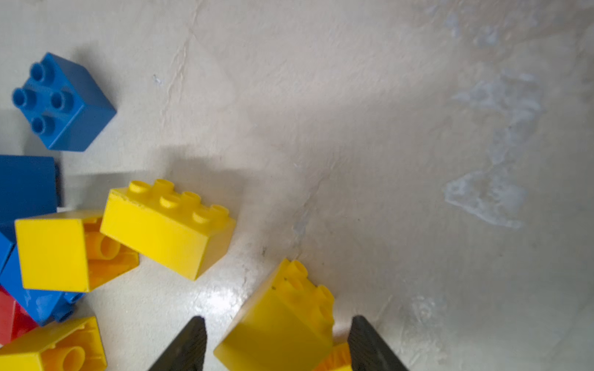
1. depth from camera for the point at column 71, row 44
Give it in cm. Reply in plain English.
13.5 cm, roughly.
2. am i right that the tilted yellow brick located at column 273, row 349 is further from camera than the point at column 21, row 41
no
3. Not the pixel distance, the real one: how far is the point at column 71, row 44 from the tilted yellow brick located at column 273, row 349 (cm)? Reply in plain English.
Approximately 18.7 cm.
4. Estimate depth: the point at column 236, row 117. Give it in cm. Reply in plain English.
It's 12.5 cm away.
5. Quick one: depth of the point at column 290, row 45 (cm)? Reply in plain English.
12.0 cm, roughly.
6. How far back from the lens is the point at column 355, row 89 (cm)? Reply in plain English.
The camera is 11.7 cm from the point at column 355, row 89.
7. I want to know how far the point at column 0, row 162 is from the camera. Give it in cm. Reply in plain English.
It's roughly 11.3 cm from the lens.
